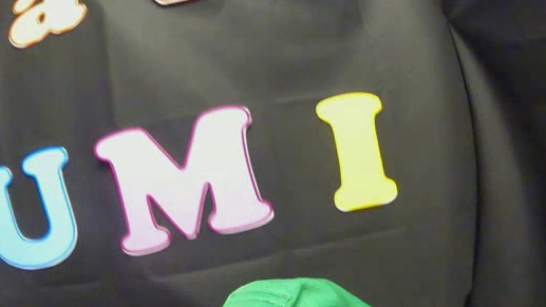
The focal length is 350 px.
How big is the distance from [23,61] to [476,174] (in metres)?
1.200

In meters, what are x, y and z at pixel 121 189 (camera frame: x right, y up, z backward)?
(-0.331, -0.084, -0.705)

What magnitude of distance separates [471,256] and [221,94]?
30.94 inches

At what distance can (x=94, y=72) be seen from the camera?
714 millimetres

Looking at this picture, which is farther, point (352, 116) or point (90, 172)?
point (352, 116)

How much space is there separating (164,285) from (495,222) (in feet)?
2.670

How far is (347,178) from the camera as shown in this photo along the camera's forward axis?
772mm

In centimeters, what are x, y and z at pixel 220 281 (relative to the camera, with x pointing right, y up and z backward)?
(-11.7, -32.8, -72.1)

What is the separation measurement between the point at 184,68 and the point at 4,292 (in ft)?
2.653

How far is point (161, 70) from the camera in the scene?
29.01 inches

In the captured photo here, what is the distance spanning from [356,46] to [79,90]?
66.5cm

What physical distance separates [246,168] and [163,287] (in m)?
0.367

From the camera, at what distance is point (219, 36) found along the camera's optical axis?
759mm

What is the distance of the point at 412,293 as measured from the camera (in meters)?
0.761

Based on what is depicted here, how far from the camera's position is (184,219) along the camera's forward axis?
2.365 feet

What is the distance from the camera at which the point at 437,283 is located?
76.6 centimetres

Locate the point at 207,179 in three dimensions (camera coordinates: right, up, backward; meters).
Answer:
(-0.141, -0.064, -0.734)

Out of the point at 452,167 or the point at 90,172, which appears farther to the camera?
the point at 452,167

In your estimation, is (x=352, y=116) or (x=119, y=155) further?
(x=352, y=116)

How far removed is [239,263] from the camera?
73.0 centimetres

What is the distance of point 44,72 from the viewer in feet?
2.278
